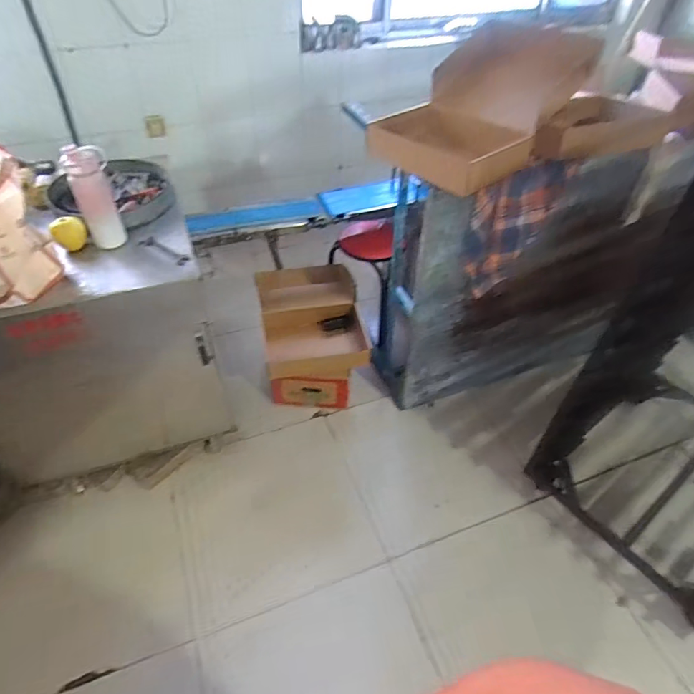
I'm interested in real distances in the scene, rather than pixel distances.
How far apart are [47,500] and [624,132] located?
2.105 metres

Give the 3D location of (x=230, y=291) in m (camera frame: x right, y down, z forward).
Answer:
(-0.644, -0.305, 2.552)

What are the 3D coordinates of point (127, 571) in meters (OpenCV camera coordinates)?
(-0.674, 0.687, 1.399)

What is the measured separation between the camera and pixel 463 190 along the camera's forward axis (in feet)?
3.743

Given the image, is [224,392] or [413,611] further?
[224,392]

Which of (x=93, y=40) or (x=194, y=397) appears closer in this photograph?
(x=194, y=397)

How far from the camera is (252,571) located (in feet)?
4.640

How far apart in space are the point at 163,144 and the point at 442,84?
145.3 cm

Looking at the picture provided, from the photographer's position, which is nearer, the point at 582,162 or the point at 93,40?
the point at 582,162

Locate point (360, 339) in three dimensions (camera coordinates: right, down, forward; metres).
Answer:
(0.053, -0.028, 1.812)

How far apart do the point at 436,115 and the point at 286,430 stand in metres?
1.202

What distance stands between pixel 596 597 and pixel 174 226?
165.4 centimetres

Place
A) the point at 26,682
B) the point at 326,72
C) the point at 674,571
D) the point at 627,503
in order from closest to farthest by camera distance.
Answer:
the point at 26,682
the point at 674,571
the point at 627,503
the point at 326,72

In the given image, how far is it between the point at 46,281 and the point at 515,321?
1.496 metres

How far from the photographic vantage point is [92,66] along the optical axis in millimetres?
1963

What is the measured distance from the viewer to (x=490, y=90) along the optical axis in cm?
127.9

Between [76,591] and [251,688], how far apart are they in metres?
0.593

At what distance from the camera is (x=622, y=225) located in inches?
59.69

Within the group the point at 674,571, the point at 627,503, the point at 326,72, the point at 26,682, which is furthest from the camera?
the point at 326,72

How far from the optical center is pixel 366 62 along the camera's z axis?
2418 mm

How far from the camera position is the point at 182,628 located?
129.2 cm

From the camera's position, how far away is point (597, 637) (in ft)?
4.247

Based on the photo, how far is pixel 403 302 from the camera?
1569 millimetres
